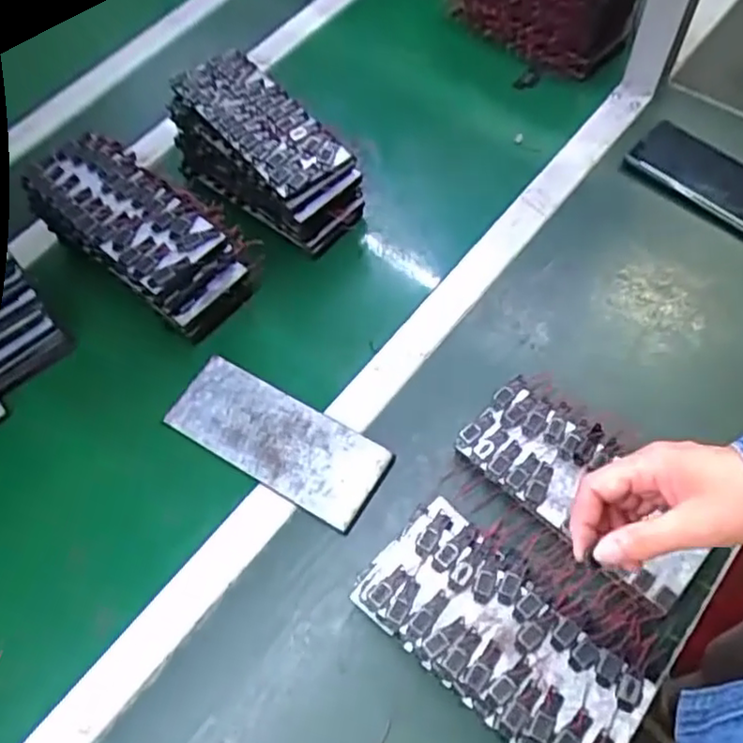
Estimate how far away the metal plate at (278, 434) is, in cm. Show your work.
Edges: (189, 385), (371, 495)
True span ≈ 19.0 cm
Span in the image = sqrt((371 - 189)^2 + (495 - 385)^2) = 213 px
Focal length ≈ 670 px
Distance = focal length * true span / span in the image = 670 * 19.0 / 213 = 59.8 cm
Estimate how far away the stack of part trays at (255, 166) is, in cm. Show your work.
Edges: (174, 78), (347, 231)
True span ≈ 23.8 cm
Span in the image = sqrt((347 - 174)^2 + (231 - 78)^2) = 231 px
Distance = focal length * true span / span in the image = 670 * 23.8 / 231 = 69.0 cm
